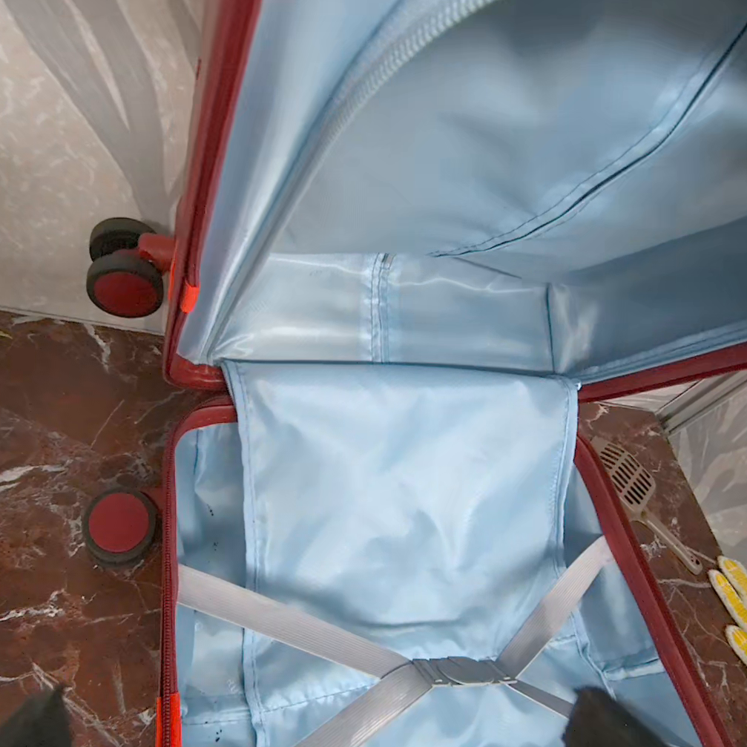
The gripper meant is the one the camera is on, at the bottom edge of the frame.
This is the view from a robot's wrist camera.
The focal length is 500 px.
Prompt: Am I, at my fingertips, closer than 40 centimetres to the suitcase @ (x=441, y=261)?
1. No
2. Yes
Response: 2

